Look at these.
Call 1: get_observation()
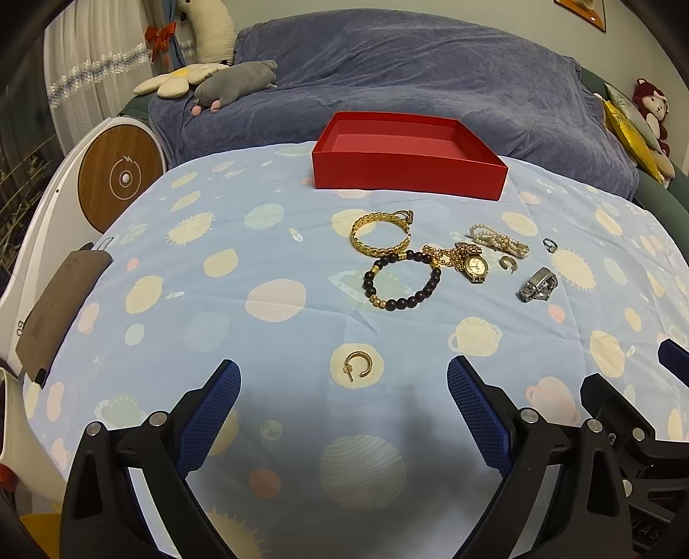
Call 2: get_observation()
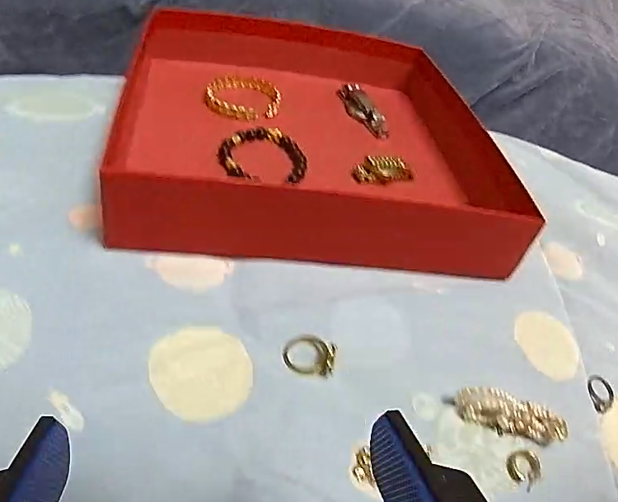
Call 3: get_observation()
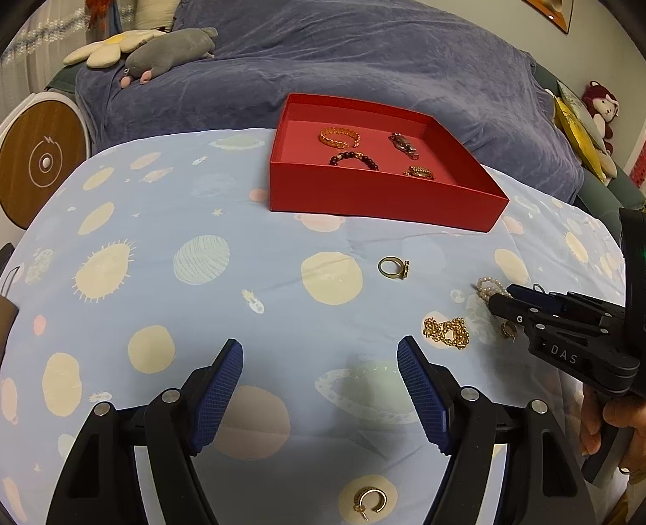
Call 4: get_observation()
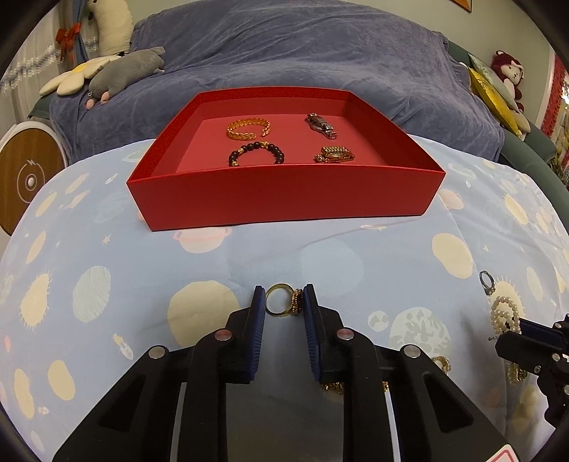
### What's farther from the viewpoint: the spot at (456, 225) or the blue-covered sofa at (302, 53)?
The blue-covered sofa at (302, 53).

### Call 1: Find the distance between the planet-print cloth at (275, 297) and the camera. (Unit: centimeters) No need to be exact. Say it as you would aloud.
Twenty-one centimetres.

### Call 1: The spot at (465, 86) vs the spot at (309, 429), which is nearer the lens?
The spot at (309, 429).

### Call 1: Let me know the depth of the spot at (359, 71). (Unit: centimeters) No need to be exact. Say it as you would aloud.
Ninety-three centimetres.

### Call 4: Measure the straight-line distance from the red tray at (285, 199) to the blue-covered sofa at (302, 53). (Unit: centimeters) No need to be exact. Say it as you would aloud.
One hundred three centimetres.

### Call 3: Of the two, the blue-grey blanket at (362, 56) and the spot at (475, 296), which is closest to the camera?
The spot at (475, 296).

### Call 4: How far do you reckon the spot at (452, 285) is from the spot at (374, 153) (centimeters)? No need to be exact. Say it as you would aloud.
Eighteen centimetres.

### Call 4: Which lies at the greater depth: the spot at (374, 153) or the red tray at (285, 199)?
The spot at (374, 153).

